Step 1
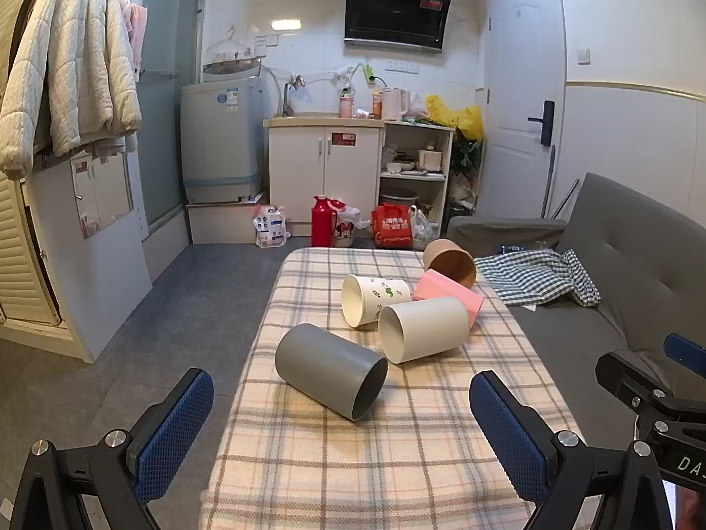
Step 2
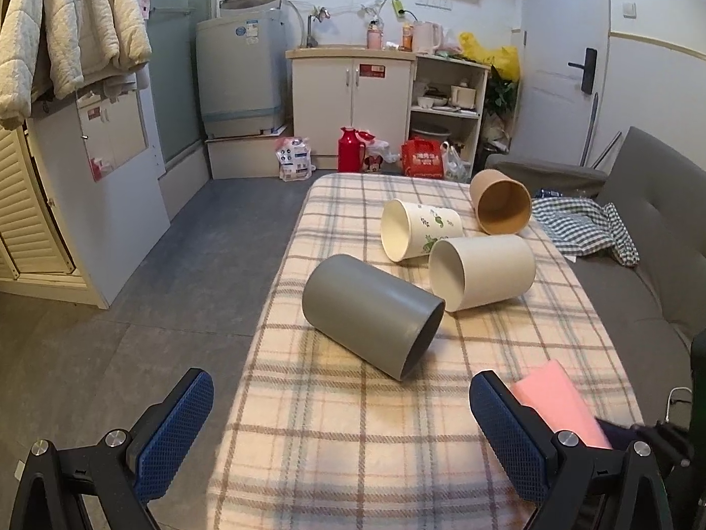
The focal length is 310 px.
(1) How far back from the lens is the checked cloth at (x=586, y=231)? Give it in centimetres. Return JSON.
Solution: {"result_cm": 74.1}
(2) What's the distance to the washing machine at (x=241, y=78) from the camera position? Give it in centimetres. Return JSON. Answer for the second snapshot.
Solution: {"result_cm": 145.4}
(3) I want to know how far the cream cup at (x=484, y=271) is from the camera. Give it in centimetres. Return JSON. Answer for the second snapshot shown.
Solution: {"result_cm": 26.5}
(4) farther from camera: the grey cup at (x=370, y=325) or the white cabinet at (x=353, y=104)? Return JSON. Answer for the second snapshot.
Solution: {"result": "white cabinet"}
